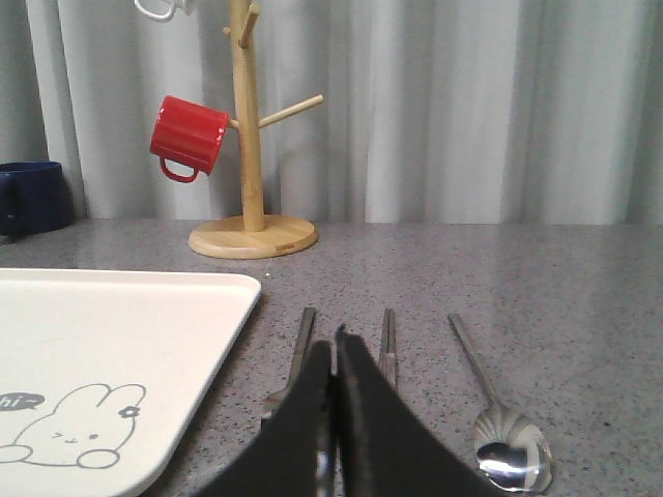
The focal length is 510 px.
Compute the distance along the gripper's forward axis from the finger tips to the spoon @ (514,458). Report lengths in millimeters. 98 millimeters forward.
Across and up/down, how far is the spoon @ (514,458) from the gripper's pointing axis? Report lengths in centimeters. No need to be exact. It's 9 centimeters right and 12 centimeters down in the gripper's frame.
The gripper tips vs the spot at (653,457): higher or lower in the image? In the image, the gripper tips appear higher than the spot at (653,457).
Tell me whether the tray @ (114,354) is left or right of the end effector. Left!
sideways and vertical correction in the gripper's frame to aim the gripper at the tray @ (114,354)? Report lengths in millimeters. Aligning the claw with the tray @ (114,354) in gripper coordinates takes 151 millimeters left and 128 millimeters down.
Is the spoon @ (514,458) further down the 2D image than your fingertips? Yes.
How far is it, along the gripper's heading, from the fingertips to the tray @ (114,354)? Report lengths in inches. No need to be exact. 8 inches forward.
